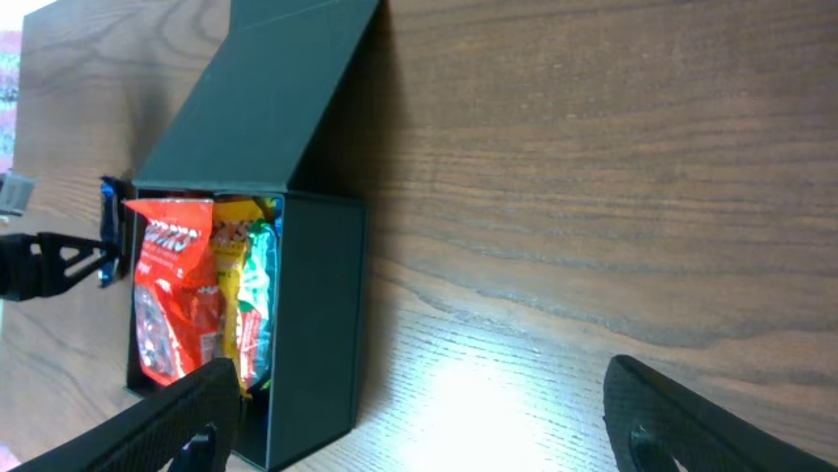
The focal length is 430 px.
Question: After going 20 cm forward, am I still short of the yellow packet @ <233, 214>?
Answer: Yes.

Question: left/right distance from the fingertips to the yellow packet @ <233, 214>
Report lengths in centimetres. Use signs: + is right.
Answer: -14.6

